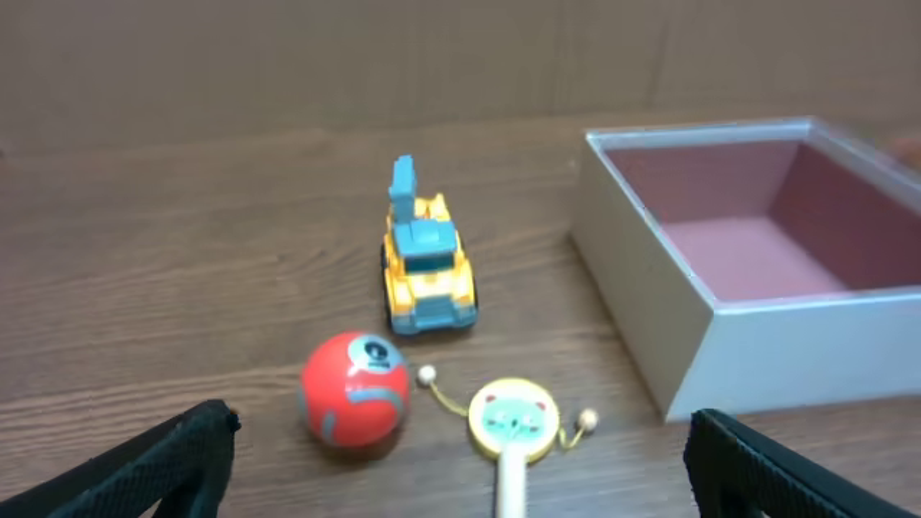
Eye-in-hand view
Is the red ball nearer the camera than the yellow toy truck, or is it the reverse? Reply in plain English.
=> Between the red ball and the yellow toy truck, the one that comes first in depth is the red ball.
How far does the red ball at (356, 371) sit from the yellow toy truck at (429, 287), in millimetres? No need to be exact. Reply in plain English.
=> Going straight from the yellow toy truck at (429, 287) to the red ball at (356, 371) covers 82 millimetres.
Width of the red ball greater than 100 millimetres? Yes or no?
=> no
